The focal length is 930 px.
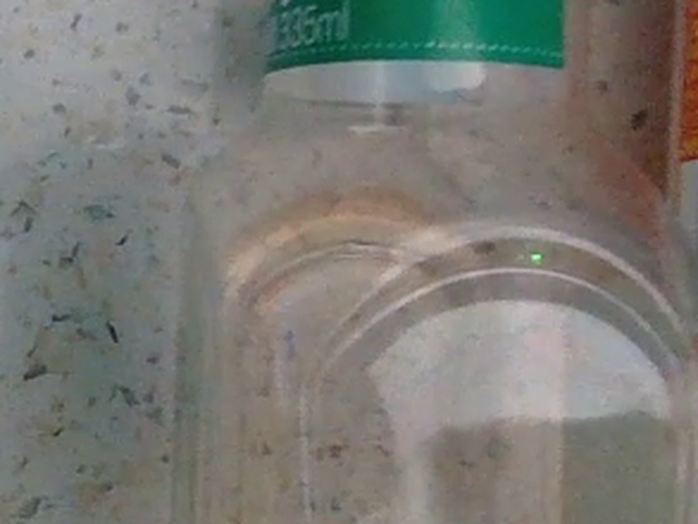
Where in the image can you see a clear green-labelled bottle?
(425,348)

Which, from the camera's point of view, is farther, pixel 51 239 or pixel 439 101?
pixel 51 239

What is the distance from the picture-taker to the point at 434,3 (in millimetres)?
97

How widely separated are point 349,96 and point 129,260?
0.05 m

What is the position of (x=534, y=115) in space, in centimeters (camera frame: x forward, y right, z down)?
(10.2, 2.0, -1.6)

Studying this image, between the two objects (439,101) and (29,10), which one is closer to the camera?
(439,101)

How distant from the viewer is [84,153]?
0.13 meters

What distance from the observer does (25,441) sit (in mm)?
133

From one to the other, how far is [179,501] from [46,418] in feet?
0.07

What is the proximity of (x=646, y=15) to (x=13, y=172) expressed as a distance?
10.5cm

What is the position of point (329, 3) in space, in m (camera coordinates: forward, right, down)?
(0.100, -0.002, -0.028)

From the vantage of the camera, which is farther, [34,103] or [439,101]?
[34,103]

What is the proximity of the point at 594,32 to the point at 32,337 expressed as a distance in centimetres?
10.1

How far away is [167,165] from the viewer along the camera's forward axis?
0.14 meters

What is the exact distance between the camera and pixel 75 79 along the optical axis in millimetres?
132

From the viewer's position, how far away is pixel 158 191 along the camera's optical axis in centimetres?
13.6

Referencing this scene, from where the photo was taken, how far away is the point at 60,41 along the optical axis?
13.1cm

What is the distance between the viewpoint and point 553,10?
0.10 m
